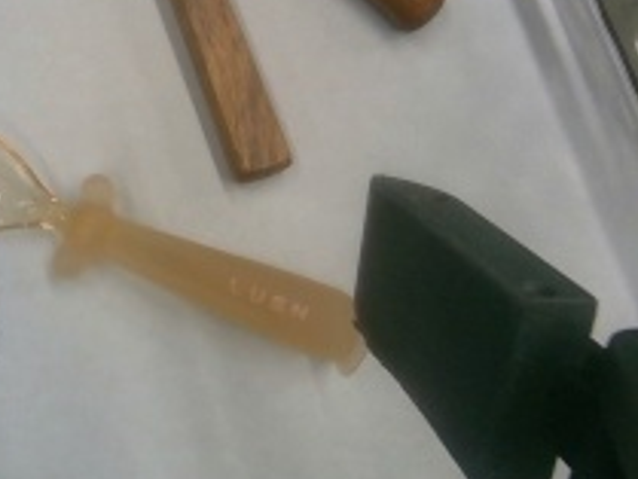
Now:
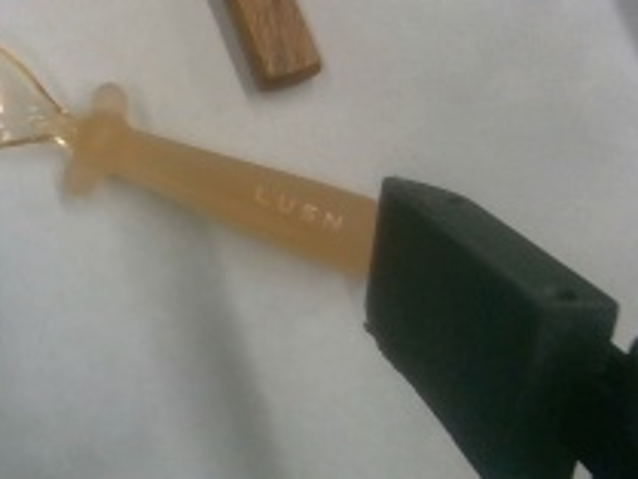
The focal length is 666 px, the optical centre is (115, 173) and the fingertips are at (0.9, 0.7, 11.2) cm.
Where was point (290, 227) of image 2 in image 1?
[261, 314]
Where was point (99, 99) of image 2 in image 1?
[87, 188]
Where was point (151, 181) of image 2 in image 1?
[134, 267]
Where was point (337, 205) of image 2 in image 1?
[304, 296]
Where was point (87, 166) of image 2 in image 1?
[75, 251]
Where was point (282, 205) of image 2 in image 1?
[253, 296]
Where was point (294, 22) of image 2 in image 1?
[268, 121]
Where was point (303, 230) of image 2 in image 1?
[272, 318]
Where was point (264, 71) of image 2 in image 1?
[240, 166]
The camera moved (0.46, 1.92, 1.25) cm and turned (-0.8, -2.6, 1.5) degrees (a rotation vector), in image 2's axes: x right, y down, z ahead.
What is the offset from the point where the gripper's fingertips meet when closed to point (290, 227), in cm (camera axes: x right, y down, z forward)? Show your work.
Same point in image 1: (261, 314)
Lens distortion: small
Without the rotation = (261, 314) rotated by (0.8, 2.6, -1.5) degrees = (296, 302)
Parallax in y = 302 − 227 = 75 px
Pixels from centre = 302 − 173 = 129 px
Depth = (focal length × move down − pixels from centre × move ahead) / parallax = (666 × 1.92 − 129 × 1.25) / 75 = (1278.72 − 161.25) / 75 = 1117.47 / 75 = 14.9 cm
Right of the camera = (x − centre x) × depth / focal length = (290 − 115) × 14.9 / 666 = 3.9 cm
Down from the camera = (y − centre y) × depth / focal length = (227 − 173) × 14.9 / 666 = 1.2 cm
From the fingertips = (right, down, depth) − fingertips = (3.9, 1.2, 14.9) − (0.9, 0.7, 11.2) = (3.0, 0.5, 3.7) cm
Between the fingers? no
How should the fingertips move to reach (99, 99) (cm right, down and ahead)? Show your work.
Same point in image 1: (87, 188)
Lens distortion: small
Without the rotation = (87, 188) rotated by (0.8, 2.6, -1.5) degrees = (118, 179)
Parallax in y = 179 − 99 = 80 px
Pixels from centre = 179 − 173 = 6 px
Depth = (focal length × move down − pixels from centre × move ahead) / parallax = (666 × 1.92 − 6 × 1.25) / 80 = (1278.72 − 7.5) / 80 = 1271.22 / 80 = 15.9 cm
Right of the camera = (x − centre x) × depth / focal length = (99 − 115) × 15.9 / 666 = -0.4 cm
Down from the camera = (y − centre y) × depth / focal length = (99 − 173) × 15.9 / 666 = -1.8 cm
From the fingertips = (right, down, depth) − fingertips = (-0.4, -1.8, 15.9) − (0.9, 0.7, 11.2) = (-1.3, -2.5, 4.7) cm
Between the fingers? no
